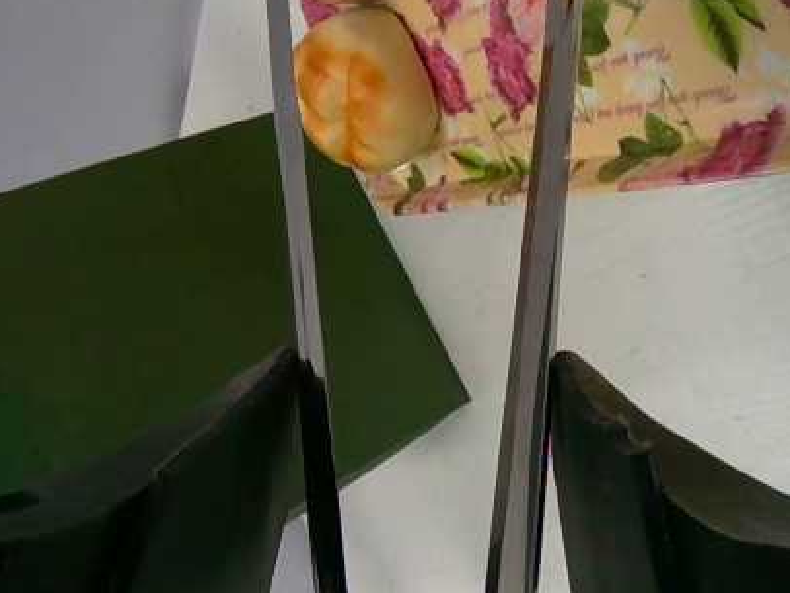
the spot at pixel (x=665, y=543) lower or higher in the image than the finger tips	lower
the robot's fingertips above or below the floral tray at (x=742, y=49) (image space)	below
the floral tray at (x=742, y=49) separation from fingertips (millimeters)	145
